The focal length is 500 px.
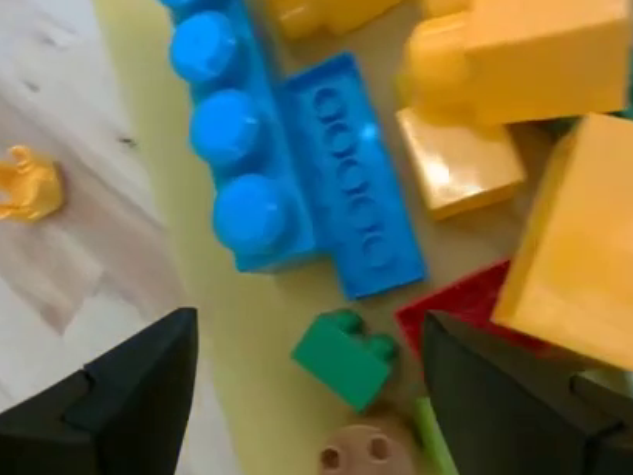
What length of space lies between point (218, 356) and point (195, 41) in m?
0.13

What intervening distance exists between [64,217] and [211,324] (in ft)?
0.34

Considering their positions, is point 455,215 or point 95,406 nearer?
point 95,406

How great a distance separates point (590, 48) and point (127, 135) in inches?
7.90

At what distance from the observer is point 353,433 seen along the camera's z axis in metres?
0.17

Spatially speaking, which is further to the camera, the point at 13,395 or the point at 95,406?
the point at 13,395

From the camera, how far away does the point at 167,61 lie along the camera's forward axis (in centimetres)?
24.8

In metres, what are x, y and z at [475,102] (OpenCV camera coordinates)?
(0.049, -0.042, 0.162)

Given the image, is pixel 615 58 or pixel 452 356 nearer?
pixel 452 356

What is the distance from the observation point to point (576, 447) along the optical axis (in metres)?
0.06

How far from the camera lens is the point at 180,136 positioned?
0.24 m

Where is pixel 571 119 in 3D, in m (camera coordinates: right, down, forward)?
(0.083, -0.038, 0.173)

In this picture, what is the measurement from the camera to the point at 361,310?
209mm

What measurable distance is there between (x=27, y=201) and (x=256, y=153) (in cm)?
14.5

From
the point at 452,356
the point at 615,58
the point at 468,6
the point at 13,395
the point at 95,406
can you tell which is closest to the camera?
the point at 95,406

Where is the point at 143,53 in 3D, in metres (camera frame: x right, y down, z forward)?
(-0.089, -0.095, 0.252)

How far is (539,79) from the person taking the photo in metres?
0.15

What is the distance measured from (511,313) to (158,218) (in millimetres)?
164

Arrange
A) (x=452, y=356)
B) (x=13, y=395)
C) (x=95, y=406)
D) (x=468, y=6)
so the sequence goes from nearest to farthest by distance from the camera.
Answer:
(x=95, y=406) → (x=452, y=356) → (x=468, y=6) → (x=13, y=395)

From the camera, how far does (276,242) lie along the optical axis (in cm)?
16.8

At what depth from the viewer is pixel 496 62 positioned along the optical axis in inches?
5.81

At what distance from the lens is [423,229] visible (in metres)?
0.21

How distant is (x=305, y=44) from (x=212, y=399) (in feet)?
0.54
